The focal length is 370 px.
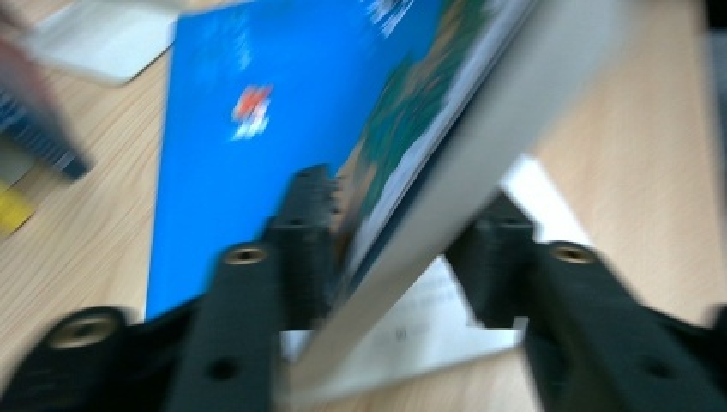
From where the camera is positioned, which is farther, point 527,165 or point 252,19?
point 252,19

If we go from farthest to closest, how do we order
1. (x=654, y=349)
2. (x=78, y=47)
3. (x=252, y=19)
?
(x=78, y=47), (x=252, y=19), (x=654, y=349)

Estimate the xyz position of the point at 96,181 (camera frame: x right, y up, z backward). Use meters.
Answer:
(-0.151, 0.014, -0.209)

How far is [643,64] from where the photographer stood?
9.04 inches

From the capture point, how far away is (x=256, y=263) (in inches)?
2.83

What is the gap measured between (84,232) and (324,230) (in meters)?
0.173

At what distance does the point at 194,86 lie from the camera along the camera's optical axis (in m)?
0.200

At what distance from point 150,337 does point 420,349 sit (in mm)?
109

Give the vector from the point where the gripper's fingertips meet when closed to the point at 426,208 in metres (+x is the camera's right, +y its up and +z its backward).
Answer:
(0.002, 0.002, 0.040)

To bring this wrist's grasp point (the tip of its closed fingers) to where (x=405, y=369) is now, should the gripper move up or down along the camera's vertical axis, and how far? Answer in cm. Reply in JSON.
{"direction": "down", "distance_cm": 6.1}

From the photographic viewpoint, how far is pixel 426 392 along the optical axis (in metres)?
0.139

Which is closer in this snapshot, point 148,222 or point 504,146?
point 504,146

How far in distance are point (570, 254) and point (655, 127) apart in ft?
0.591

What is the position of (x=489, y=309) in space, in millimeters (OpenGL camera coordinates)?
(27, -22, -81)

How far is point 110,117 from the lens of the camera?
0.238 meters

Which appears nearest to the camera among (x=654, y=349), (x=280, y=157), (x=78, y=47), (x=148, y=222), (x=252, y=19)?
(x=654, y=349)

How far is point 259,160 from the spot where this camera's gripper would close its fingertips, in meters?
0.084

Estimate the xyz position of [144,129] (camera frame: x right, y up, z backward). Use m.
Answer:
(-0.136, 0.048, -0.230)

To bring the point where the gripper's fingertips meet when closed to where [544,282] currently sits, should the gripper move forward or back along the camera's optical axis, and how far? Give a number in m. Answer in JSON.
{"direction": "back", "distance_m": 0.043}

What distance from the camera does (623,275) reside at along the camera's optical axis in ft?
0.515

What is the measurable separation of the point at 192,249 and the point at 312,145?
0.068 m

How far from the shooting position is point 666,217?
170 mm

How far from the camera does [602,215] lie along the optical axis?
0.569ft

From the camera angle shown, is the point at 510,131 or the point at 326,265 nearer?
the point at 510,131

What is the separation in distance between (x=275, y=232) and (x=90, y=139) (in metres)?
0.217

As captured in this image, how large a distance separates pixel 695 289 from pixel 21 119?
0.311 m

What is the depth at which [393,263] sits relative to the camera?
0.270ft
